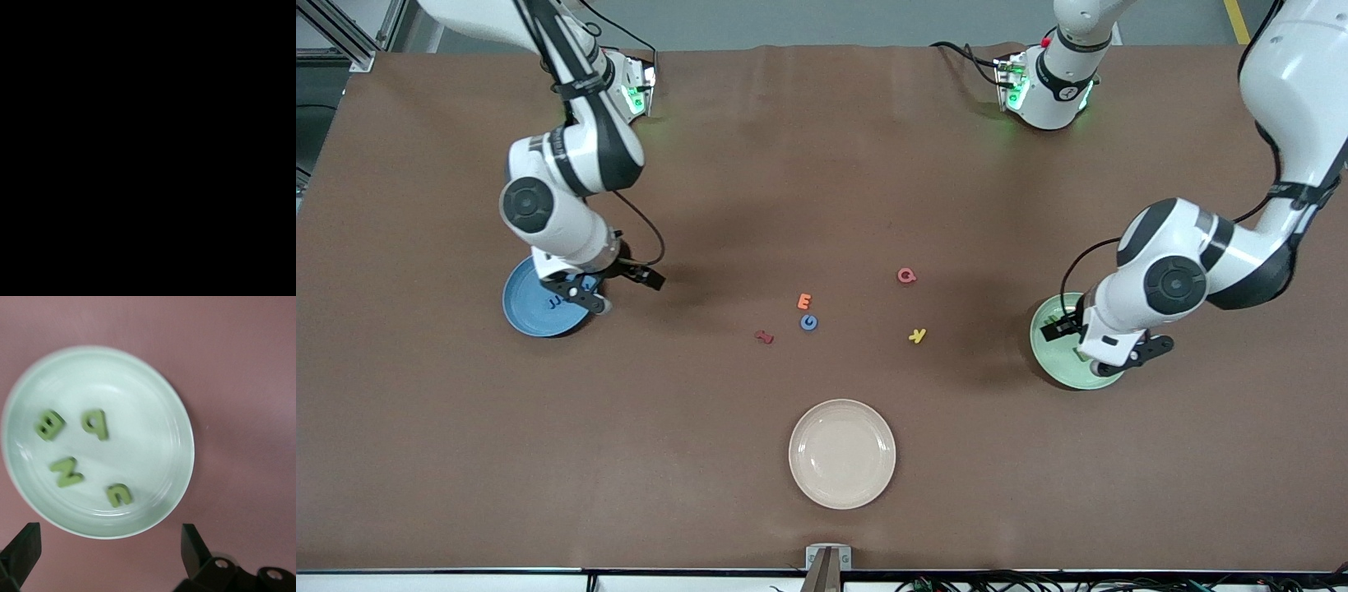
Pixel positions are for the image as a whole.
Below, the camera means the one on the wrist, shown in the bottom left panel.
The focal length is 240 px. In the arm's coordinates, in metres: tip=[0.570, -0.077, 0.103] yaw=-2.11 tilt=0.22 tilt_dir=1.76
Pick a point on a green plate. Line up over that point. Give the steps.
Green plate: pixel (173, 407)
Spot straight below the gripper: (131, 480)
Error right in the image ~ 0.043 m
Error up in the image ~ 0.083 m
Image right, in the arm's axes = (cos(yaw), sin(yaw)) = (cos(-2.11), sin(-2.11)) = (-0.513, -0.858)
Image up, in the arm's axes = (-sin(yaw), cos(yaw)) = (0.858, -0.513)
Move = error right * image right + error up * image up = 0.043 * (-0.513, -0.858) + 0.083 * (0.858, -0.513) = (0.049, -0.079) m
Target = tip + move = (0.570, -0.077) + (0.049, -0.079) = (0.619, -0.156) m
Distance to move = sqrt(0.049**2 + (-0.079)**2) = 0.093 m
Lined up to begin with (within 0.02 m)? 0.093 >= 0.02, so no
